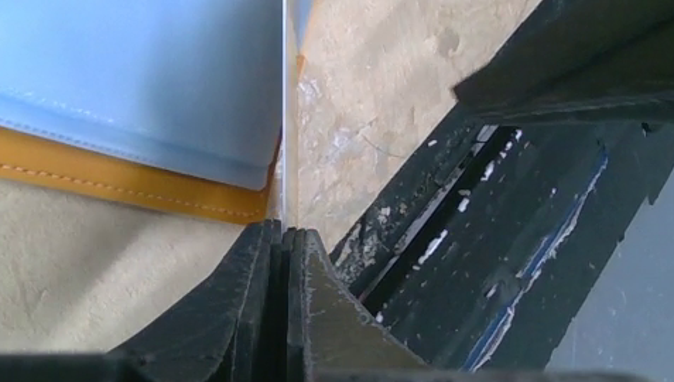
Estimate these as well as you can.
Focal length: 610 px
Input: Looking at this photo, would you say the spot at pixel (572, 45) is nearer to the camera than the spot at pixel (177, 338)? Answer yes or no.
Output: No
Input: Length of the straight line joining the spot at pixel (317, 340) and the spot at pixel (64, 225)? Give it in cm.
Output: About 11 centimetres
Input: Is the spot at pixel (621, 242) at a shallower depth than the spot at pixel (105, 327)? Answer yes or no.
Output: No
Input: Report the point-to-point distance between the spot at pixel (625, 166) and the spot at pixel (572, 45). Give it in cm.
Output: About 23 centimetres
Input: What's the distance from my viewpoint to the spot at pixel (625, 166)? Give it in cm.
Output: About 35 centimetres
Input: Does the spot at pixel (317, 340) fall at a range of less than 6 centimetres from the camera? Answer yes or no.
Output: No
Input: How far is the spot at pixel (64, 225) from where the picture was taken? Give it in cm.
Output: About 16 centimetres
